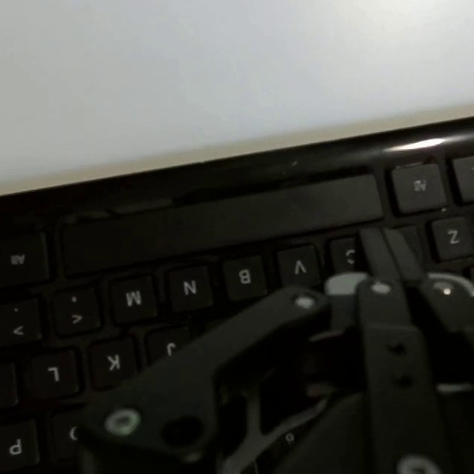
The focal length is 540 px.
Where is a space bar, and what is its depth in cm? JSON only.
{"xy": [223, 224], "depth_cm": 18.9}
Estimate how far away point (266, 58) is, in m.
0.215
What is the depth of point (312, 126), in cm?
21.4
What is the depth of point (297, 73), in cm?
21.5
